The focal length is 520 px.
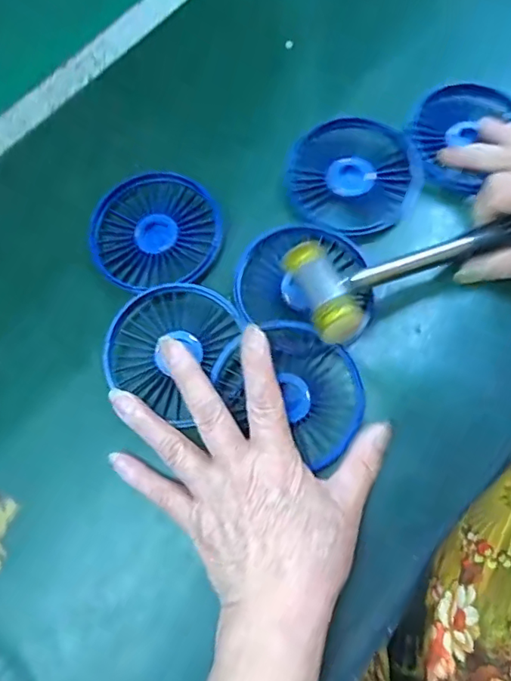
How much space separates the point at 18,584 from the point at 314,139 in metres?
0.34

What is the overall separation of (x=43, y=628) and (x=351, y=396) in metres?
0.22

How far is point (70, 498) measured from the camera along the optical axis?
0.31m

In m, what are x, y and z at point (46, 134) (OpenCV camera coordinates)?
(-0.158, -0.156, 0.395)

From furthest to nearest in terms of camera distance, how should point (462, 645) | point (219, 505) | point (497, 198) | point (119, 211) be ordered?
point (119, 211)
point (497, 198)
point (219, 505)
point (462, 645)

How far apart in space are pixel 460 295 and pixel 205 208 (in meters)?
0.18

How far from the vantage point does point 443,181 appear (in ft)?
1.17

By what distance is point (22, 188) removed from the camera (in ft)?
1.25

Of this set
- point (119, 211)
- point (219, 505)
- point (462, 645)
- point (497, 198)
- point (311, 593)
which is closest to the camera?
point (462, 645)

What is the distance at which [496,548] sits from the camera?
0.778 feet

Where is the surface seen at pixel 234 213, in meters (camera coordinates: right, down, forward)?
(-0.014, -0.087, 0.355)

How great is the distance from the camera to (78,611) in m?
0.30

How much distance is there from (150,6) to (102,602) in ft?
1.45

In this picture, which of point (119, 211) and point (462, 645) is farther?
point (119, 211)

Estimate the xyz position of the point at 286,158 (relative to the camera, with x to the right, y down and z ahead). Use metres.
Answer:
(0.022, -0.128, 0.367)

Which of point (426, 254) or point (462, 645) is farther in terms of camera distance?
point (426, 254)

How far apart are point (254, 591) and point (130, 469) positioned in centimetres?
10.1

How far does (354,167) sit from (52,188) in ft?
0.71

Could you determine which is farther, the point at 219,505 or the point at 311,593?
the point at 219,505

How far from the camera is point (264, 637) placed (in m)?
0.24

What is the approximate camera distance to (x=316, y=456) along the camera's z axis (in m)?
0.30

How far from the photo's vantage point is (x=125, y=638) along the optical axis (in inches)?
11.41

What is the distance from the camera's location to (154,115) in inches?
15.80
